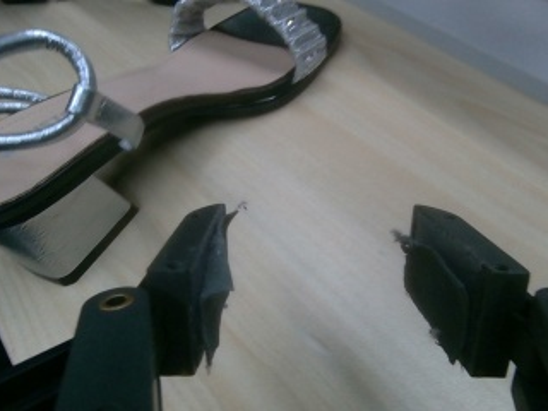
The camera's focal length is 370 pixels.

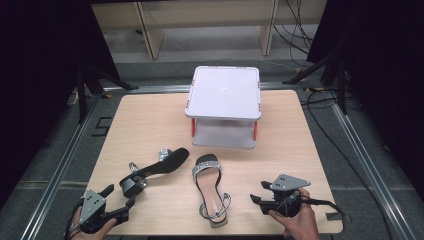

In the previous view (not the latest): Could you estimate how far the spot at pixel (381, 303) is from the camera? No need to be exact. around 0.15m
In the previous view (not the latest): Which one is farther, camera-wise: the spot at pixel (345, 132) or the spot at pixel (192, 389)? the spot at pixel (345, 132)
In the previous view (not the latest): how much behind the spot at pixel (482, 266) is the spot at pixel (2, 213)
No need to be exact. around 0.08m
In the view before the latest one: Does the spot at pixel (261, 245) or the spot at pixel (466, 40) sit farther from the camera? the spot at pixel (466, 40)
